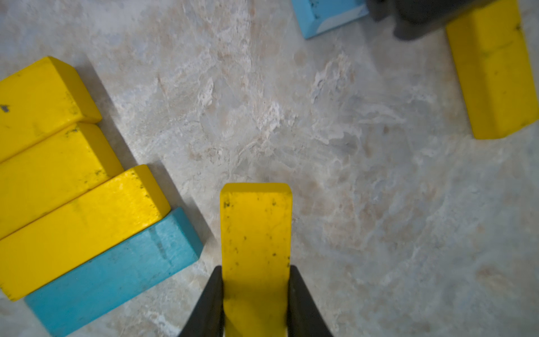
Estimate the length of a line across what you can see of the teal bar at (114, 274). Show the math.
Actual size ≈ 2.9 cm
Opposite edges: (102, 253), (129, 299)
Size in pixels = √((129 - 102)² + (299 - 253)²) = 53 px
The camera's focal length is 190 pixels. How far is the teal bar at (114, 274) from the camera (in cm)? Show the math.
Depth = focal length · actual size / size in pixels = 190 · 2.9 / 53 = 10.4 cm
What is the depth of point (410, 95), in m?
0.12
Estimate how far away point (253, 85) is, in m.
0.11
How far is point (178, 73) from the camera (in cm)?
10.9
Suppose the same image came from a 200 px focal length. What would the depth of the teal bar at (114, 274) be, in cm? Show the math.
Depth = focal length · actual size / size in pixels = 200 · 2.9 / 53 = 10.9 cm
